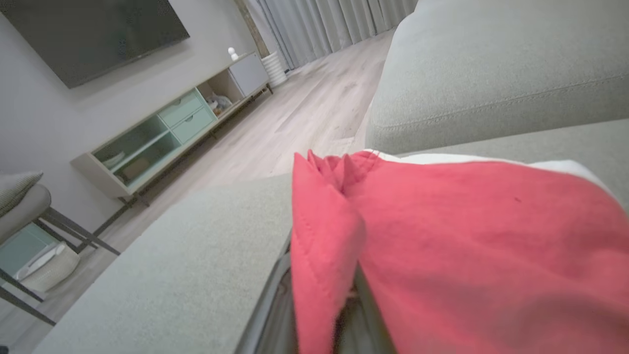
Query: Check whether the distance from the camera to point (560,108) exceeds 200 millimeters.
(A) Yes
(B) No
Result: (A) Yes
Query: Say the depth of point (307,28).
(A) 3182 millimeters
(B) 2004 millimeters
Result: (A) 3182 millimeters
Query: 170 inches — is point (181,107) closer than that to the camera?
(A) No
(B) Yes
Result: (B) Yes
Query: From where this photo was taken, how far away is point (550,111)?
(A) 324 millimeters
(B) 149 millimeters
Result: (A) 324 millimeters
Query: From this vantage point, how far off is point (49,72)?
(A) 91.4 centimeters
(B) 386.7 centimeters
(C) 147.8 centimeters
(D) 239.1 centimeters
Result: (C) 147.8 centimeters
